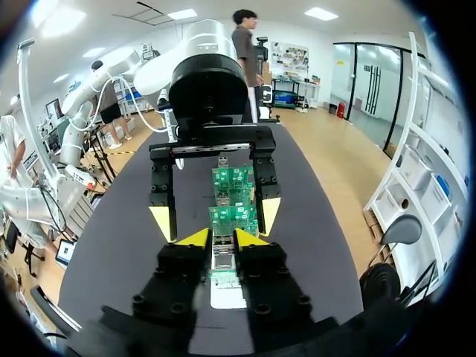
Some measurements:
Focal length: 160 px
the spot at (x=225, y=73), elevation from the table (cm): 28.5
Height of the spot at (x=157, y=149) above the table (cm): 21.5
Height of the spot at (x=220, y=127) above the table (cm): 22.7
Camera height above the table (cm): 28.9
